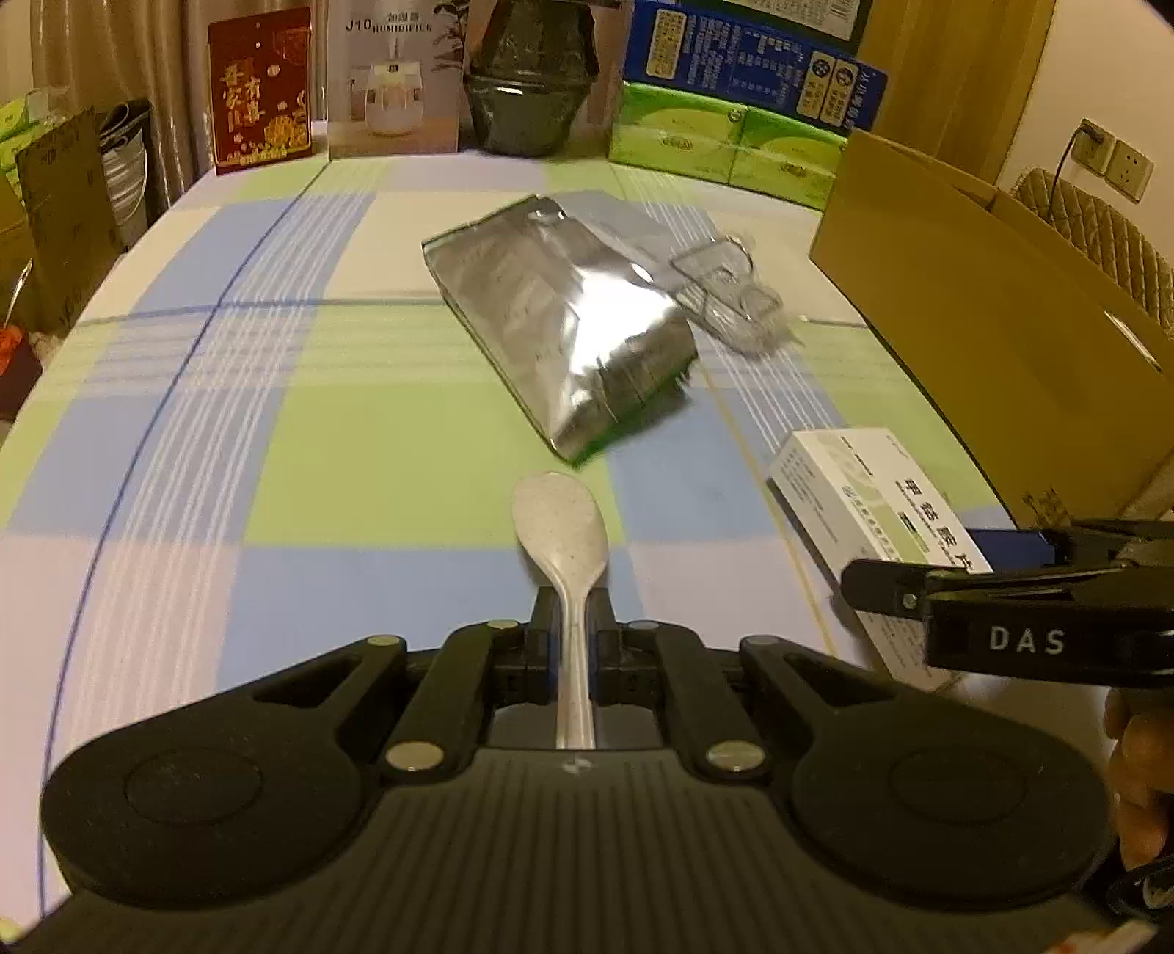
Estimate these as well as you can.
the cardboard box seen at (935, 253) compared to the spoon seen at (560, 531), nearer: the spoon
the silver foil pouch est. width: 0.081 m
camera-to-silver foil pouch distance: 0.235 m
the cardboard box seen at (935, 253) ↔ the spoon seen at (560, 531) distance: 0.307 m
